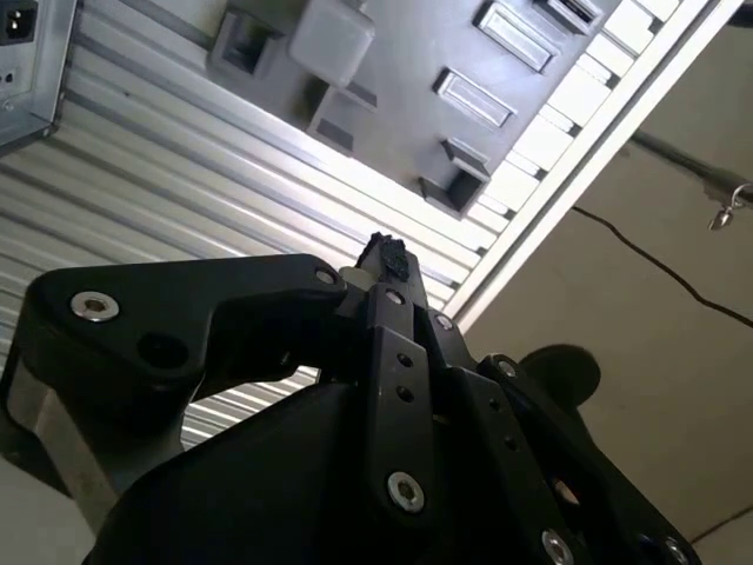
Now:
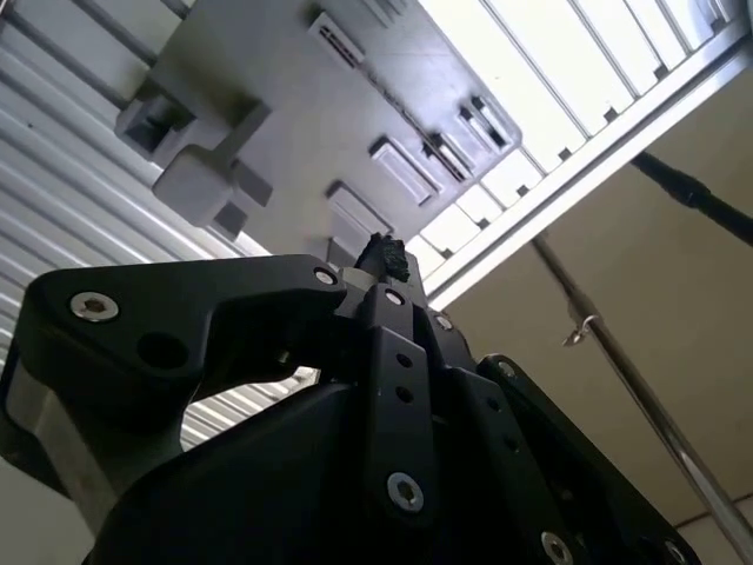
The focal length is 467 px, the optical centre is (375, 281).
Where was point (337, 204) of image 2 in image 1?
[448, 95]
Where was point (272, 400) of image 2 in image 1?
hidden
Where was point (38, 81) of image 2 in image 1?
[126, 42]
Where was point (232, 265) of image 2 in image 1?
on the gripper
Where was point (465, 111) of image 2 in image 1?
out of view
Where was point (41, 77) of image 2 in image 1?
[128, 36]
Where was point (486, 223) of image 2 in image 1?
[615, 81]
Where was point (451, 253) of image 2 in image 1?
[578, 129]
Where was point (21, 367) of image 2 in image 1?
on the gripper
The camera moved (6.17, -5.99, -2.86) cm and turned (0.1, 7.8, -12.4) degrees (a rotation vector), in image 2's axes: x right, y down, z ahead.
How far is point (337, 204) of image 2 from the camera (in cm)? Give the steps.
Same point in image 1: (448, 95)
Lens distortion: small
Without the rotation = (448, 95) rotated by (-0.1, -7.8, 12.4) degrees = (422, 112)
Shift in y = 112 - 204 = -92 px
Pixels from centre = 112 - 281 = -169 px
Depth = (focal length * move down - pixels from centre * move ahead) / shift = (467 * (-5.99) - (-169) * (-2.86)) / (-92) = (-2797.33 - 483.34) / (-92) = -3280.67 / (-92) = 35.7 cm
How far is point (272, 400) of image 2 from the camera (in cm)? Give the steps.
Same point in image 1: hidden, so can't triangulate
Depth ≈ 48.8 cm
